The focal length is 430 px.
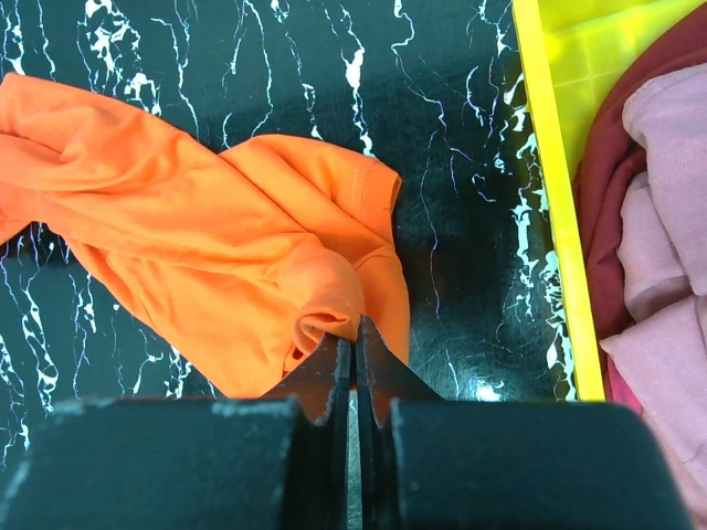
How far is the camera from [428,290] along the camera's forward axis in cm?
31.0

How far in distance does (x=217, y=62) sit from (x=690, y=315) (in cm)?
35.8

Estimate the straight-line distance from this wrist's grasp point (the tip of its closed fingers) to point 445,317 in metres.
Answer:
0.172

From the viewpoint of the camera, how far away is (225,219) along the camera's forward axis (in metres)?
0.319

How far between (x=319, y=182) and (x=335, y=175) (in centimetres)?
1.2

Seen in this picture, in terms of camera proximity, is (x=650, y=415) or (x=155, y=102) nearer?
(x=650, y=415)

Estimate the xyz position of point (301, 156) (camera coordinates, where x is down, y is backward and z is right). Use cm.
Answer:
(-8.2, -31.1, -4.1)

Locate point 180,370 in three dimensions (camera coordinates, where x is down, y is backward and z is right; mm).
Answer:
(87, -371, -153)

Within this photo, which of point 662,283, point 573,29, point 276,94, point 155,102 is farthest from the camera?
point 155,102

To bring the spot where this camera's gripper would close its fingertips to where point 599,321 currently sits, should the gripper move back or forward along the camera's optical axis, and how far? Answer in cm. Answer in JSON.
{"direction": "forward", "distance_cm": 8.8}

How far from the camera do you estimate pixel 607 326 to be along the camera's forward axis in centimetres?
23.7

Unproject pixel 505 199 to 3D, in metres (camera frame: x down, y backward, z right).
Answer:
(-0.048, -0.292, 0.100)

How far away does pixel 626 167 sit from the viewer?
22.2 centimetres

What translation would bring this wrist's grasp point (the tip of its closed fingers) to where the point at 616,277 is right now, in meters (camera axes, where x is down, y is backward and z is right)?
(-0.015, -0.079, 0.139)

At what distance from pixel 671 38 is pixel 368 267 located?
0.704 feet

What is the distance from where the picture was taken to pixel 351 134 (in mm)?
317

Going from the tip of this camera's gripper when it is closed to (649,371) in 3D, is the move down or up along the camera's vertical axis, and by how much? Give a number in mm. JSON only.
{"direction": "down", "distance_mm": 32}

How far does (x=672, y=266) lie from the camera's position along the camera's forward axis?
20.5 cm

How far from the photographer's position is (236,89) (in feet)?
1.114

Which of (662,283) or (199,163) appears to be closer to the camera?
(662,283)

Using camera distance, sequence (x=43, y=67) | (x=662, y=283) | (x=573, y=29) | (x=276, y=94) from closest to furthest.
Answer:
(x=662, y=283), (x=573, y=29), (x=276, y=94), (x=43, y=67)

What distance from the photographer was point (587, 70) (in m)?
0.273

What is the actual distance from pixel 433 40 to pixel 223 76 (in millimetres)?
165

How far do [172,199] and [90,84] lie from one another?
15.3 centimetres

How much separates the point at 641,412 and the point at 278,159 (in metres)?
0.274

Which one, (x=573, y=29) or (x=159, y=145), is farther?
(x=159, y=145)

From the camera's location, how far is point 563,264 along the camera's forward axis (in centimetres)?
22.7
